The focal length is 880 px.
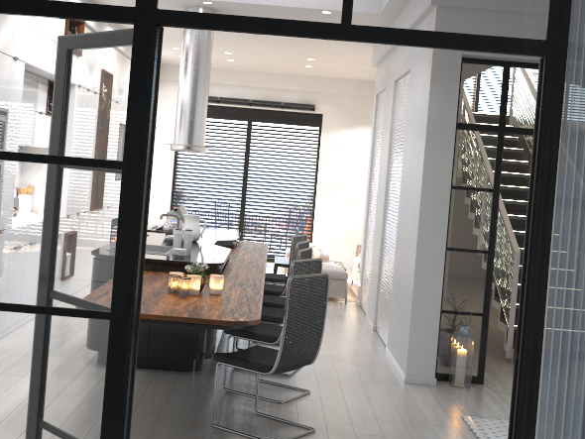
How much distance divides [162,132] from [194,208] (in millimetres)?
1520

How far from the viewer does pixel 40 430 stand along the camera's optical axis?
118 inches

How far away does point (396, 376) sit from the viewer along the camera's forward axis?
7.48 meters

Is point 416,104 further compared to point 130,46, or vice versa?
point 416,104

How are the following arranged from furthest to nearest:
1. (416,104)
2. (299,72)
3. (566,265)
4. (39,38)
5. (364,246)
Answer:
(299,72)
(364,246)
(416,104)
(39,38)
(566,265)

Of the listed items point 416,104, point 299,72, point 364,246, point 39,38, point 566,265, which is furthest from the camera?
point 299,72

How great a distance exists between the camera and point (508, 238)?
8775 mm

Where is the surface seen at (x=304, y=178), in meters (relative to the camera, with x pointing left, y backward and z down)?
(-0.22, -15.70, -0.73)

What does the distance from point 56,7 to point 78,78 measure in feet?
0.83

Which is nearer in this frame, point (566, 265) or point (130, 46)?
point (566, 265)

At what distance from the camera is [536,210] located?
2989 millimetres

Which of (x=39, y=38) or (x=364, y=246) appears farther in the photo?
(x=364, y=246)

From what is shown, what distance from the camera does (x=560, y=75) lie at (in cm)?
296

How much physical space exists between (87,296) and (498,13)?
1690 mm

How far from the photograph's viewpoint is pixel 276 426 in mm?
5710

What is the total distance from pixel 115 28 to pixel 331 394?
4.29 meters

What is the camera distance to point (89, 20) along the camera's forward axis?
2928 mm

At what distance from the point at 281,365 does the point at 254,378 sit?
165cm

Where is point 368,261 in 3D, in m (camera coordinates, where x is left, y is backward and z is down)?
(-0.93, -10.83, 0.51)

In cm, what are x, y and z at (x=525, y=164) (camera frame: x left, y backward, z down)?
(-304, -1158, -73)

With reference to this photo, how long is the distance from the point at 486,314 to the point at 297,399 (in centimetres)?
194

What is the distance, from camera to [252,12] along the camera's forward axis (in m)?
2.94

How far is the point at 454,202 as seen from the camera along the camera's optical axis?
24.2 feet
